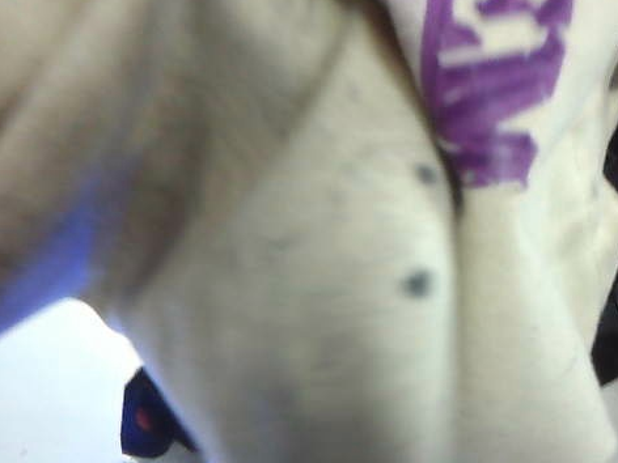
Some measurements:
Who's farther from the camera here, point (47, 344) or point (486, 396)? point (47, 344)
